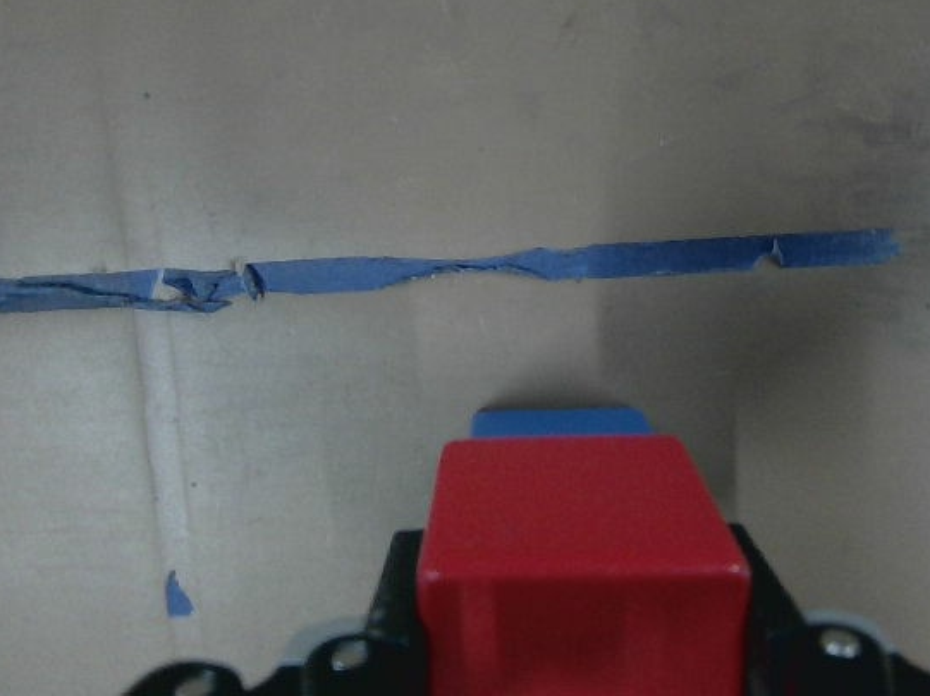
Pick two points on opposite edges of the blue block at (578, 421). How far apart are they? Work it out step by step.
Actual size ≈ 4.9 cm
Edge pixels: (471, 423), (647, 421)
Size in the image = √((647 − 471)² + (423 − 421)²) = 176 px
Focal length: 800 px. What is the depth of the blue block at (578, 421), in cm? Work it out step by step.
Distance from the camera = focal length × actual size / size in the image = 800 × 4.9 / 176 = 22.3 cm
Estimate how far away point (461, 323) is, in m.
0.230
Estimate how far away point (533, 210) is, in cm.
22.5
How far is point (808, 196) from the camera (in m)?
0.224
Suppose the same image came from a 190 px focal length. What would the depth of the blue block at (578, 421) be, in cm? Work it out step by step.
Distance from the camera = focal length × actual size / size in the image = 190 × 4.9 / 176 = 5.3 cm
